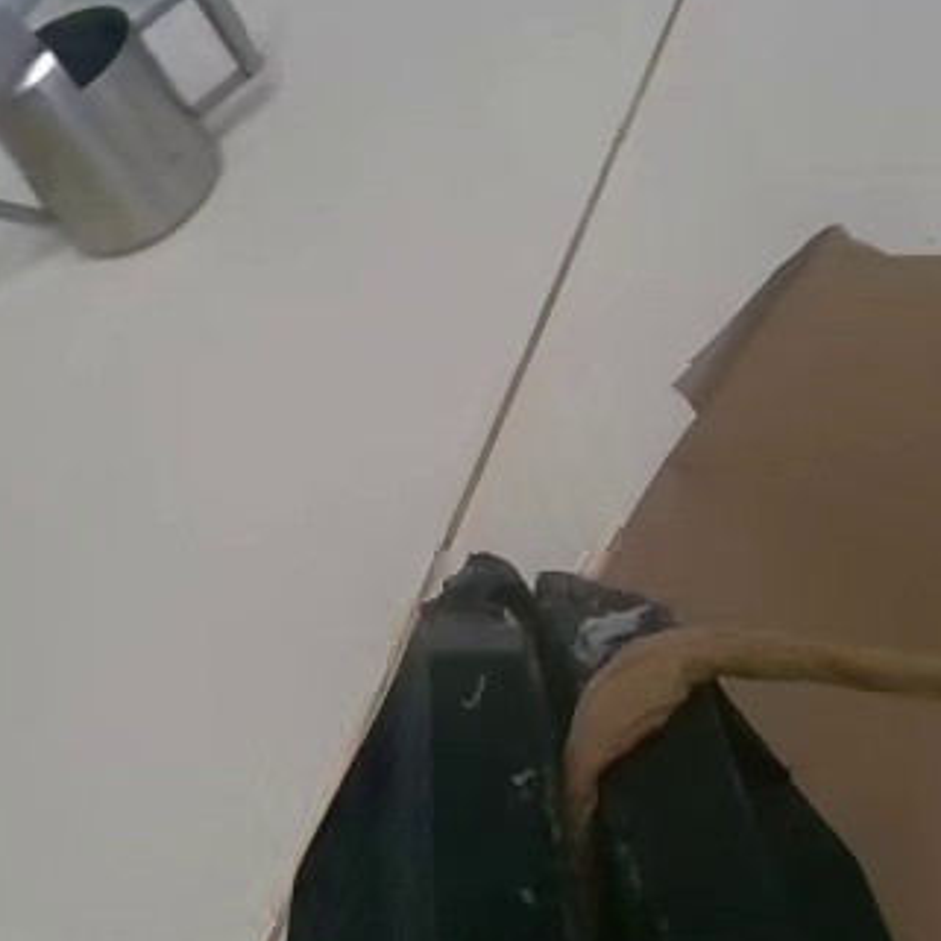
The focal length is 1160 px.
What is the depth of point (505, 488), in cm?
32.9
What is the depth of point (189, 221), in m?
0.48
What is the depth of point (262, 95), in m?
0.51
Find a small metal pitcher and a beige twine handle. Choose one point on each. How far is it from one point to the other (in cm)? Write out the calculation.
Small metal pitcher: pixel (77, 101), depth ≈ 42.7 cm
Beige twine handle: pixel (625, 702), depth ≈ 6.9 cm
Gap across the image ≈ 21.7 cm
Depth gap = 42.7 − 6.9 = 35.8 cm
Total distance = √(gap across the image² + depth gap²) = √(21.7² + 35.8²) = 41.9 cm
